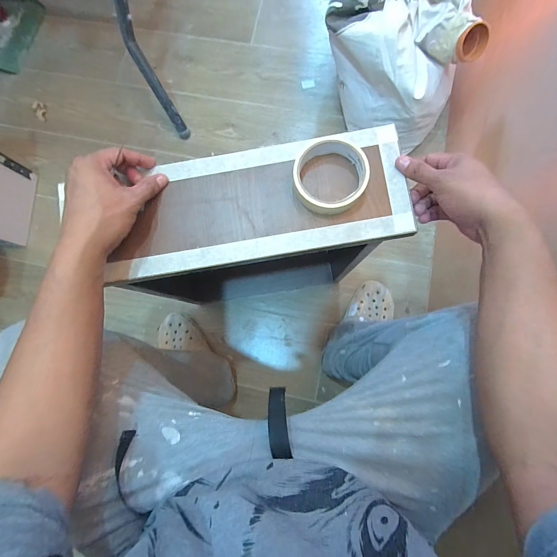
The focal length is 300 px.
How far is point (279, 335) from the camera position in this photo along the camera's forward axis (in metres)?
0.821

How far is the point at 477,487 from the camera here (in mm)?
333

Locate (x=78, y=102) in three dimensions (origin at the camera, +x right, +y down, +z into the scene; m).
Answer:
(-0.622, -0.548, 0.941)

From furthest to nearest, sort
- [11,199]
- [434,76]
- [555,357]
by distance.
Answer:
[11,199], [434,76], [555,357]

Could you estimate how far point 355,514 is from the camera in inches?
11.15

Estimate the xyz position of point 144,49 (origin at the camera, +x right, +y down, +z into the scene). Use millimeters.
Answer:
(-428, -730, 960)

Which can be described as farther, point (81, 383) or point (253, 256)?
point (253, 256)

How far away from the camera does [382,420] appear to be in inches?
14.25

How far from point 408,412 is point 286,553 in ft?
0.624

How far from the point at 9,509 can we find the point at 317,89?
1066mm

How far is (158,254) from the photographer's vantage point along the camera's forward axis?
1.259ft

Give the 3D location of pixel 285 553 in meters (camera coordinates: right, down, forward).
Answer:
(0.006, 0.225, 0.247)

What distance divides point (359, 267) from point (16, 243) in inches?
38.49

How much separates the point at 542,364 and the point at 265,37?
1128 mm

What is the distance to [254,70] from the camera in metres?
0.930

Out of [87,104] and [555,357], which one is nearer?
[555,357]

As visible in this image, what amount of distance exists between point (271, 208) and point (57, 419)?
0.313 m

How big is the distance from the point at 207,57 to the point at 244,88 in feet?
0.548

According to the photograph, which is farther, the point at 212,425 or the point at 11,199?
the point at 11,199

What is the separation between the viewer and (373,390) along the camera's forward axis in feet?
1.282

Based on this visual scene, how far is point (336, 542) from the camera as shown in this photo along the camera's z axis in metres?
0.265

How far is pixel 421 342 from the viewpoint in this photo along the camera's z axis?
38.5 centimetres

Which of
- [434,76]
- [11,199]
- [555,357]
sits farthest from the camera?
[11,199]
